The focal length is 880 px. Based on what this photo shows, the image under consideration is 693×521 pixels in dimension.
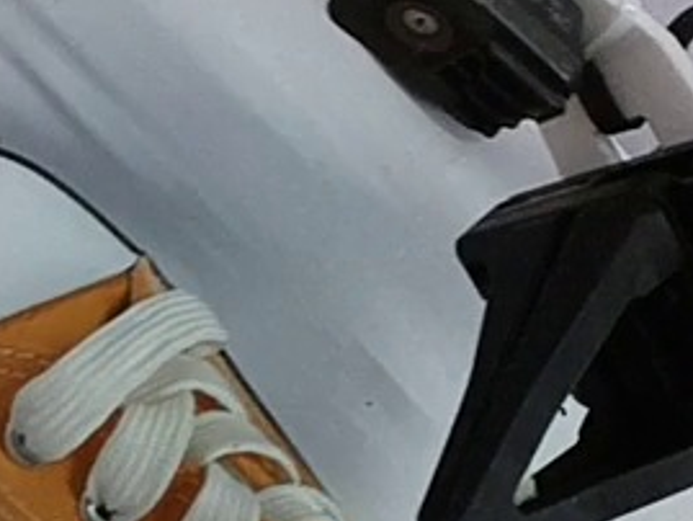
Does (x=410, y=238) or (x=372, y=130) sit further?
(x=372, y=130)

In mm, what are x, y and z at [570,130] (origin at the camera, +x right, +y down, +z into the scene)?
(55, -33, 212)

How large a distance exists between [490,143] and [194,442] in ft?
1.13

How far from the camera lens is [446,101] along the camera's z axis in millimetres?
193

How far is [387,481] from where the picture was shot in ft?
0.83

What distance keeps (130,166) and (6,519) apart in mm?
151

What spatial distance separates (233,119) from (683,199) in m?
0.17

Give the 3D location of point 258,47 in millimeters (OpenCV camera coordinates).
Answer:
(-35, -88, 354)

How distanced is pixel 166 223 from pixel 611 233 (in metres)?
0.13

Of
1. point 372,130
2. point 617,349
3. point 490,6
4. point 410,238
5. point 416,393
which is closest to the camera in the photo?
point 490,6

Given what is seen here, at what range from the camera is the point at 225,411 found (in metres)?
0.16

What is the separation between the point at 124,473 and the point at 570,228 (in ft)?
0.34

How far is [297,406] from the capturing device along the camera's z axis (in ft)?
0.81

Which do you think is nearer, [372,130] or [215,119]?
[215,119]

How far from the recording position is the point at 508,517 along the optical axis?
6.27 inches

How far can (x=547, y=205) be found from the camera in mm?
201

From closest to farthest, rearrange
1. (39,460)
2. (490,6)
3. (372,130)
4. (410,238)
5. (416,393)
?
1. (39,460)
2. (490,6)
3. (416,393)
4. (410,238)
5. (372,130)

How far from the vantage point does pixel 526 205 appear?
0.21 metres

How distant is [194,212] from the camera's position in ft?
0.87

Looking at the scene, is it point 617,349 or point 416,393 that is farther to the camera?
point 416,393

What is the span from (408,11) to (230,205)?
12.1 centimetres

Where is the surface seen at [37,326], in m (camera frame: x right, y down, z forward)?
(-0.053, 0.011, 0.143)

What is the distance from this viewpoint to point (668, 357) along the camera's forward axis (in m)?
0.18
